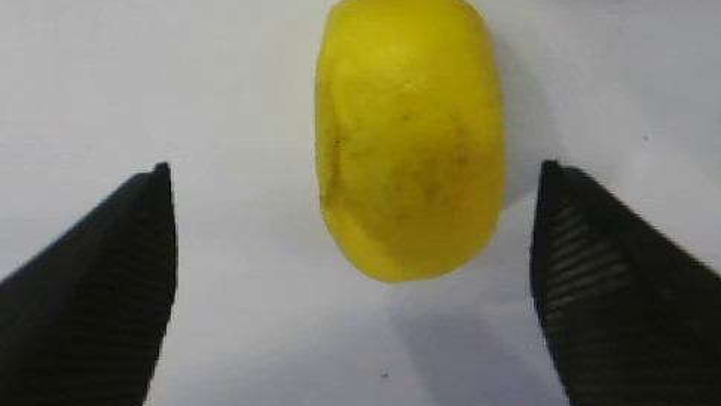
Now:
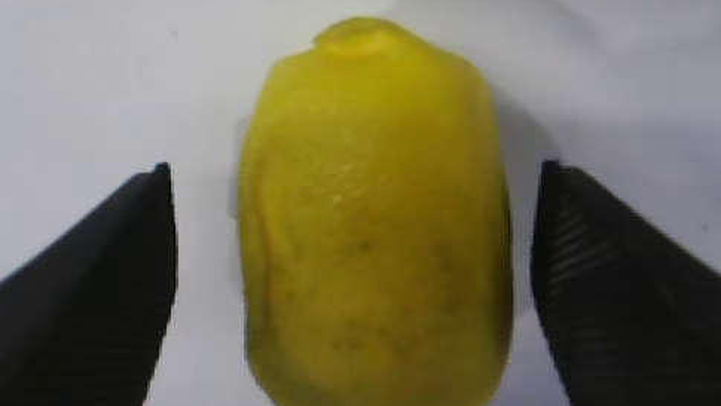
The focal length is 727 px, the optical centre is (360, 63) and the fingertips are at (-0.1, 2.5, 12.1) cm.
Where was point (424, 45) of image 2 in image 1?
out of view
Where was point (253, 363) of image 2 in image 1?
[326, 211]
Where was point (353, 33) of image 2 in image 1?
out of view
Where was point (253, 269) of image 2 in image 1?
[327, 136]
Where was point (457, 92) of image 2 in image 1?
[466, 18]
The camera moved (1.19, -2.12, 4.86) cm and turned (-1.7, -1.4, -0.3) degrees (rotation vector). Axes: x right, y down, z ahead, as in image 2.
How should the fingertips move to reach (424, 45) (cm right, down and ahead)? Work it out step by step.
Same point in image 1: out of view, so can't triangulate
Depth by eye ≈ 10.8 cm
Right of the camera = (x - centre x) × depth / focal length = (424 - 360) × 10.8 / 727 = 1.0 cm
Down from the camera = (y - centre y) × depth / focal length = (45 - 63) × 10.8 / 727 = -0.3 cm
From the fingertips = (right, down, depth) - fingertips = (1.0, -0.3, 10.8) - (-0.1, 2.5, 12.1) = (1.1, -2.8, -1.3) cm
Would closing now pinch that exact spot? no
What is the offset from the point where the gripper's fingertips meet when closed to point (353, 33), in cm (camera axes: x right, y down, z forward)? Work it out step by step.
Same point in image 1: out of view, so can't triangulate
Depth by eye ≈ 10.8 cm
Right of the camera = (x - centre x) × depth / focal length = (353 - 360) × 10.8 / 727 = -0.1 cm
Down from the camera = (y - centre y) × depth / focal length = (33 - 63) × 10.8 / 727 = -0.4 cm
From the fingertips = (right, down, depth) - fingertips = (-0.1, -0.4, 10.8) - (-0.1, 2.5, 12.1) = (0.0, -2.9, -1.3) cm
Would closing now pinch that exact spot? no
